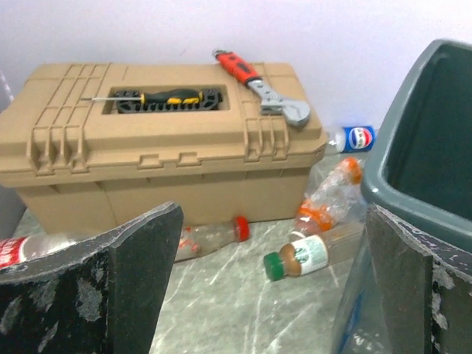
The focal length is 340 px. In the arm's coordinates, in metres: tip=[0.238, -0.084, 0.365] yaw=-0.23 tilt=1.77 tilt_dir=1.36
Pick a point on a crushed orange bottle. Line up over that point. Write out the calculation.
Crushed orange bottle: pixel (330, 195)
Going straight down, the gripper lands at: (257, 351)
Error right in the image ≈ 0.112 m
Error up in the image ≈ 0.323 m
Image right, in the arm's axes = (cos(yaw), sin(yaw)) = (cos(-0.23), sin(-0.23)) = (0.974, -0.228)
Image up, in the arm's axes = (-sin(yaw), cos(yaw)) = (0.228, 0.974)
Move = error right · image right + error up · image up = 0.112 · (0.974, -0.228) + 0.323 · (0.228, 0.974) = (0.183, 0.289) m
New position = tip + move = (0.238, -0.084) + (0.183, 0.289) = (0.421, 0.205) m
Distance to move = √(0.183² + 0.289²) = 0.342 m
Lined up before the move (within 0.02 m)? 0.342 ≥ 0.02, so no
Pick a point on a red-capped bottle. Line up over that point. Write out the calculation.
Red-capped bottle: pixel (206, 238)
Going straight down, the gripper lands at: (257, 351)
Error right in the image ≈ -0.089 m
Error up in the image ≈ 0.234 m
Image right, in the arm's axes = (cos(yaw), sin(yaw)) = (cos(-0.23), sin(-0.23)) = (0.974, -0.228)
Image up, in the arm's axes = (-sin(yaw), cos(yaw)) = (0.228, 0.974)
Move = error right · image right + error up · image up = -0.089 · (0.974, -0.228) + 0.234 · (0.228, 0.974) = (-0.033, 0.248) m
New position = tip + move = (0.238, -0.084) + (-0.033, 0.248) = (0.205, 0.164) m
Distance to move = √((-0.033)² + 0.248²) = 0.250 m
Lined up before the move (within 0.02 m)? 0.250 ≥ 0.02, so no
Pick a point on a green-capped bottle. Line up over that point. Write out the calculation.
Green-capped bottle: pixel (306, 255)
Going straight down, the gripper lands at: (257, 351)
Error right in the image ≈ 0.066 m
Error up in the image ≈ 0.200 m
Image right, in the arm's axes = (cos(yaw), sin(yaw)) = (cos(-0.23), sin(-0.23)) = (0.974, -0.228)
Image up, in the arm's axes = (-sin(yaw), cos(yaw)) = (0.228, 0.974)
Move = error right · image right + error up · image up = 0.066 · (0.974, -0.228) + 0.200 · (0.228, 0.974) = (0.110, 0.180) m
New position = tip + move = (0.238, -0.084) + (0.110, 0.180) = (0.348, 0.096) m
Distance to move = √(0.110² + 0.180²) = 0.211 m
Lined up before the move (within 0.02 m)? 0.211 ≥ 0.02, so no
